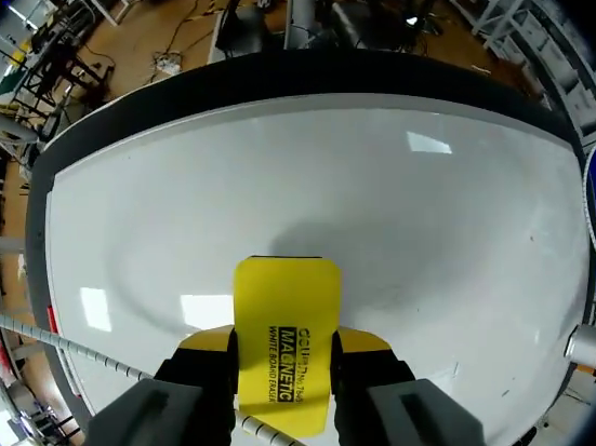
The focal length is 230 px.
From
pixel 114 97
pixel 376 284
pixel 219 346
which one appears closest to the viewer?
pixel 219 346

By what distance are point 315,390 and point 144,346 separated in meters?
0.156

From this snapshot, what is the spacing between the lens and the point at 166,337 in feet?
0.470

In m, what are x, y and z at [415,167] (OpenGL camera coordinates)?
(0.089, 0.042, -0.152)

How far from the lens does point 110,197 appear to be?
0.156m

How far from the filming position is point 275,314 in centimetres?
8.9

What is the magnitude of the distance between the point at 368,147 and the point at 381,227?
0.058m

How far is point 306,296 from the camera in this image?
0.091 m

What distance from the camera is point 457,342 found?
138 mm

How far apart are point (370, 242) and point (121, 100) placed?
0.943 ft

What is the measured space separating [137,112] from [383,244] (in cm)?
25.0

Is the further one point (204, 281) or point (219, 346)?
point (204, 281)

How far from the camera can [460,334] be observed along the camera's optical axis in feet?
0.454

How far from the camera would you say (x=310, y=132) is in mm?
156

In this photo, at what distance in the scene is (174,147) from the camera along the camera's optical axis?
158 mm

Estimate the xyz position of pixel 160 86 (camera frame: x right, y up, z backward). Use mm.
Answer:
(-135, 140, -168)

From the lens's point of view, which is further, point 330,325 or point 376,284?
point 376,284

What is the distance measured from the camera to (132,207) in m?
0.155

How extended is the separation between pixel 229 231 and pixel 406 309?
13.7cm

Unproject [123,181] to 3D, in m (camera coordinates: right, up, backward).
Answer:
(-0.154, 0.038, -0.157)

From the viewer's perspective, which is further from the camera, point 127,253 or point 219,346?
point 127,253

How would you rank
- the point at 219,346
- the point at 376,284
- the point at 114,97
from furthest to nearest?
1. the point at 114,97
2. the point at 376,284
3. the point at 219,346

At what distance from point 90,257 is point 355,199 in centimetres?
24.5
